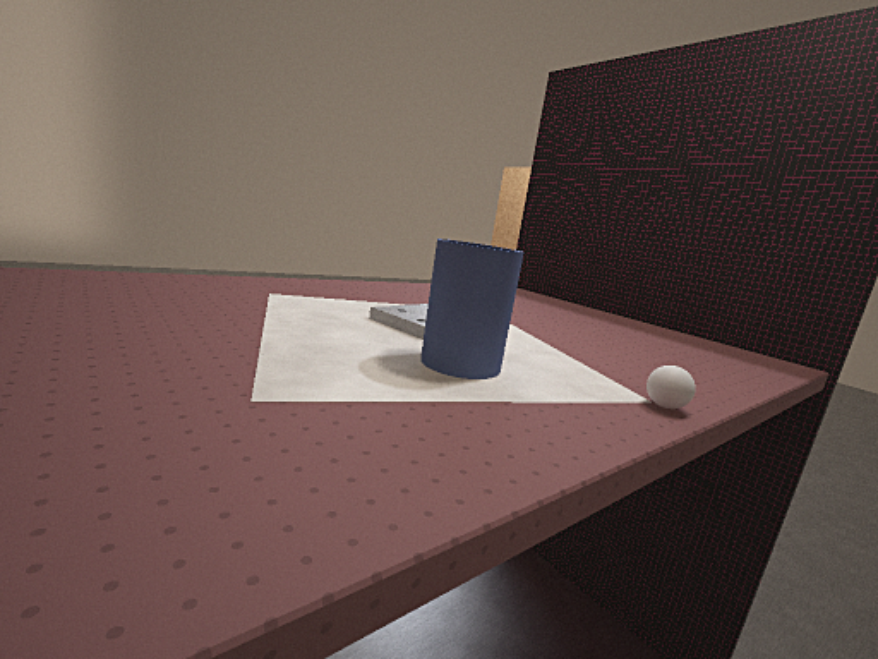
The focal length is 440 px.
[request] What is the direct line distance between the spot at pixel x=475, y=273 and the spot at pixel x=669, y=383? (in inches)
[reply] 8
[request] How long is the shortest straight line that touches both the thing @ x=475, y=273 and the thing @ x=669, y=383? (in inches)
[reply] 5
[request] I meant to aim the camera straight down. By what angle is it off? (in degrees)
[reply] 76
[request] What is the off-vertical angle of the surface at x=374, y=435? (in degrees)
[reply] 90
